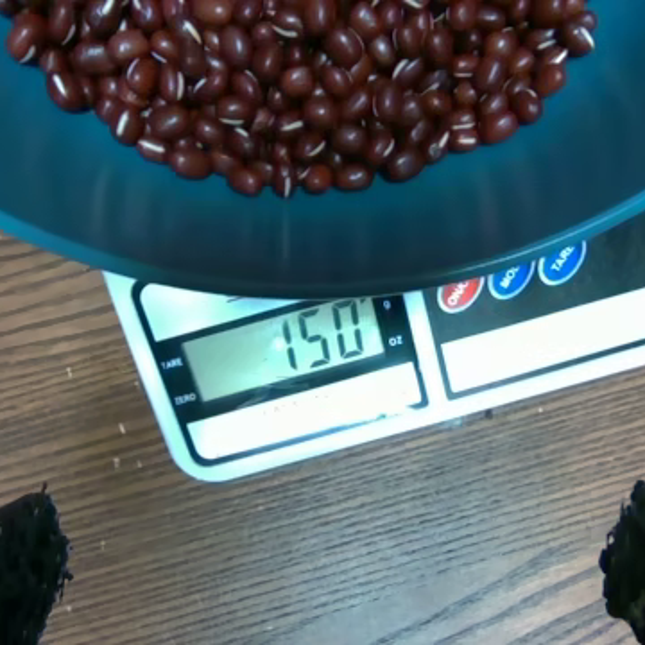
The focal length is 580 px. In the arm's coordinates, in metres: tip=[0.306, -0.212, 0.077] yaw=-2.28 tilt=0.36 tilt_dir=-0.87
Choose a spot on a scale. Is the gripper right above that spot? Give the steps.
Scale: at (285, 378)
Where the gripper would land: (332, 419)
Offset right in the image ≈ -0.013 m
Offset up in the image ≈ 0.012 m
Image right, in the arm's axes = (cos(yaw), sin(yaw)) = (cos(-2.28), sin(-2.28)) = (-0.651, -0.759)
Image up, in the arm's axes = (-sin(yaw), cos(yaw)) = (0.759, -0.651)
Move = offset right × image right + offset up × image up = -0.013 × (-0.651, -0.759) + 0.012 × (0.759, -0.651) = (0.018, 0.002) m
New position = tip + move = (0.306, -0.212) + (0.018, 0.002) = (0.324, -0.210) m
Length of the move = √(0.018² + 0.002²) = 0.018 m
Lined up (within 0.02 m)? 0.018 < 0.02, so yes
